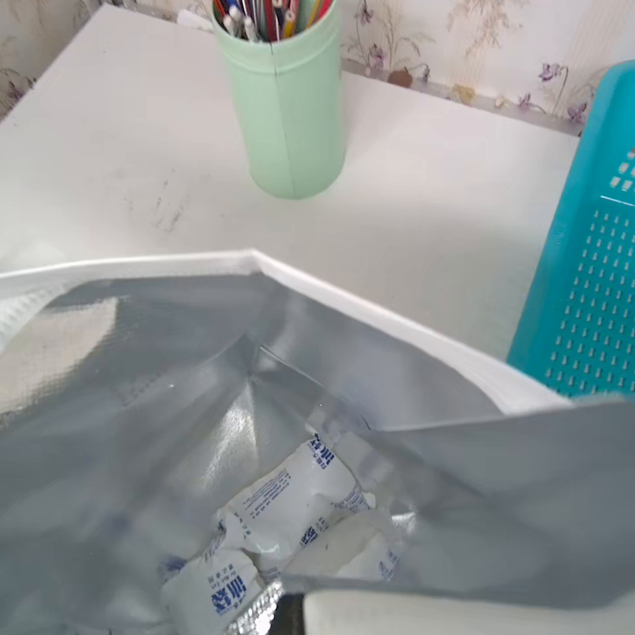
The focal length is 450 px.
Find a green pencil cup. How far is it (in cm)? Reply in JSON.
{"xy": [284, 76], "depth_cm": 35.1}
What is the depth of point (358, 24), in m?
0.530
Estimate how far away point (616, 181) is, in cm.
41.9
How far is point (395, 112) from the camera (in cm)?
50.2
